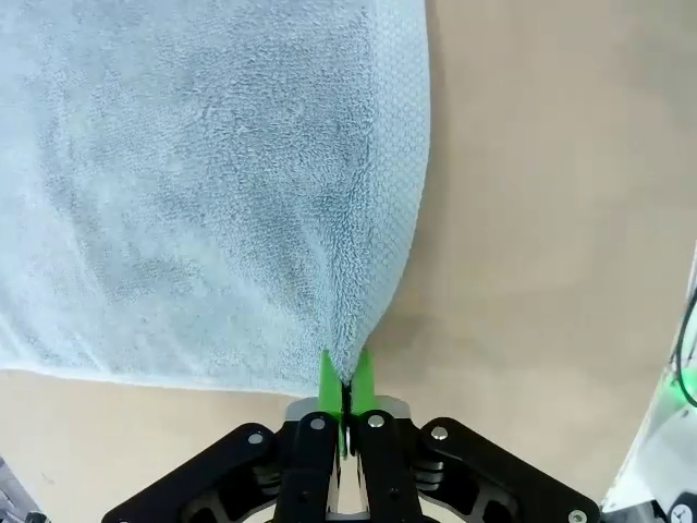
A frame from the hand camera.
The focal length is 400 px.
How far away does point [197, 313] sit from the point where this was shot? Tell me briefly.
Estimated at 17.1 centimetres.
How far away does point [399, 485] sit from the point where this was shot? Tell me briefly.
Estimated at 7.9 centimetres.
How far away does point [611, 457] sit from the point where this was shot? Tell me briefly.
Estimated at 17.9 centimetres.
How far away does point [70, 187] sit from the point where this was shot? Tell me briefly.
Estimated at 15.4 centimetres.
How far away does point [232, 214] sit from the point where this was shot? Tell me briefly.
Estimated at 15.0 centimetres.
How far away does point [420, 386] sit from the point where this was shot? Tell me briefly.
Estimated at 17.1 centimetres.
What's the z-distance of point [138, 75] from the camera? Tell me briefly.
13.2 centimetres from the camera.
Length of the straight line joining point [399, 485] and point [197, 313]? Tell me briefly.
That's roughly 12.4 centimetres.
